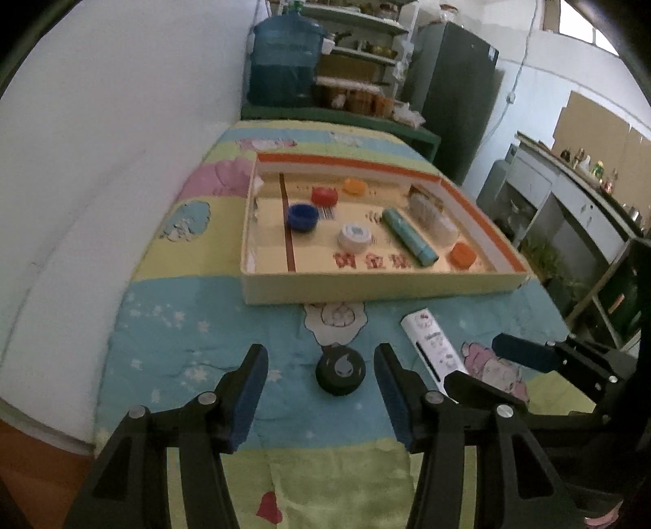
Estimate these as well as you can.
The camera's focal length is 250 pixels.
### From the camera, how far is the black cap seen at (341, 372), in cm? Leave out the unit.
14.0

### What depth would a depth sensor at the camera report for the open cardboard tray seen at (366, 287), in cm? Leave out the unit.
17.9

### how far away is the cartoon-print desk seen at (171, 326) from the camera in this shot
[cm] Leave out the unit.
14.9

### Checking: how far is the spot at (446, 269) from my camera right now, in cm? Leave out the unit.
23.9

### Range to the spot at (175, 337), in cm? Leave out the unit.
14.5

### Say the depth of the spot at (304, 356). [cm] Leave out the unit.
15.4

### I want to know how far the spot at (293, 495) is from the camera. [cm] Leave out the unit.
9.6

### Estimate the distance between the camera and the spot at (223, 86). [cm] Leave out the unit.
39.2

